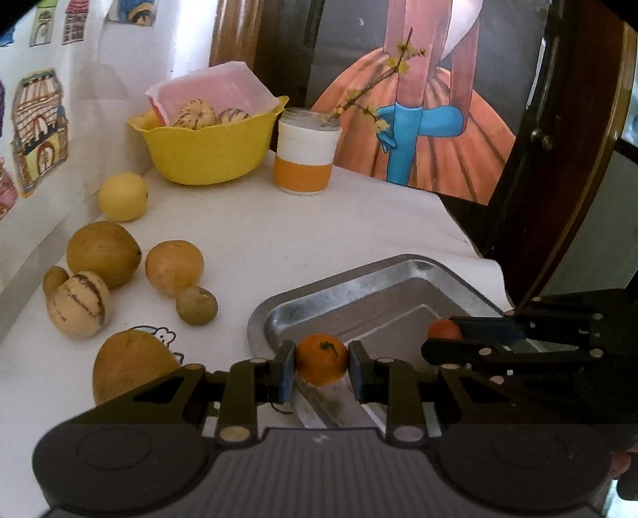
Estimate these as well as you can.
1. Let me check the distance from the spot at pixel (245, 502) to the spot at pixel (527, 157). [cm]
approx. 99 cm
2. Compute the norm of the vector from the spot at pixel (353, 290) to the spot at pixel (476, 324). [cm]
approx. 10 cm
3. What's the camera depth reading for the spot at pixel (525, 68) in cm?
approx. 51 cm
